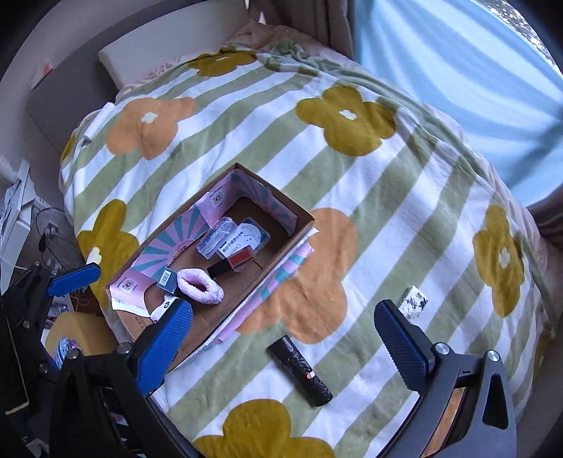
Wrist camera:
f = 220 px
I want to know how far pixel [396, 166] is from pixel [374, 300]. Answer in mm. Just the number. 288
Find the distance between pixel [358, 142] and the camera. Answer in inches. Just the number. 17.1
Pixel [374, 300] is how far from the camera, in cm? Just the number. 36.4
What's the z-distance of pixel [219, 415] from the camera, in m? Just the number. 0.279
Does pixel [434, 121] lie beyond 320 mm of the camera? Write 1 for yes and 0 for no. 1
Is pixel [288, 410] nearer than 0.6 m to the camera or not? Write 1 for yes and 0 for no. 1
